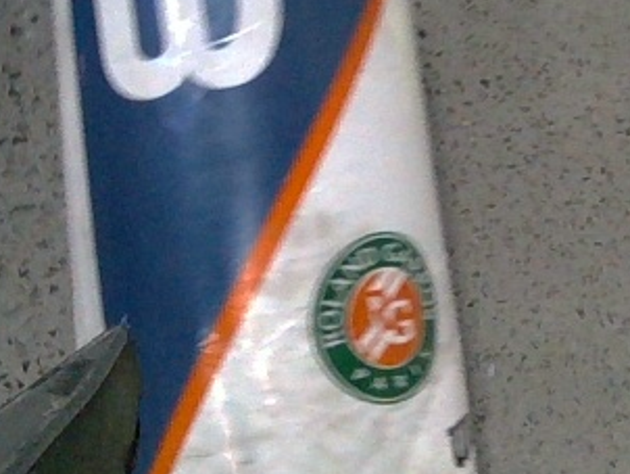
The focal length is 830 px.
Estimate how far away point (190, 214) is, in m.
0.135
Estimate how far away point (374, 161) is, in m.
0.148
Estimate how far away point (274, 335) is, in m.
0.137
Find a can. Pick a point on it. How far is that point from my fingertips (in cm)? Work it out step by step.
Where the fingertips would meet: pixel (472, 355), depth ≈ 10.0 cm
Can: pixel (251, 178), depth ≈ 13.7 cm
Forward = object depth − fingertip depth = 13.7 − 10.0 = 3.7 cm
Right of the fingertips ≈ -3.4 cm
Down from the fingertips ≈ -2.1 cm
Distance = √(forward² + right² + down²) = √(3.7² + (-3.4)² + (-2.1)²) = 5.4 cm
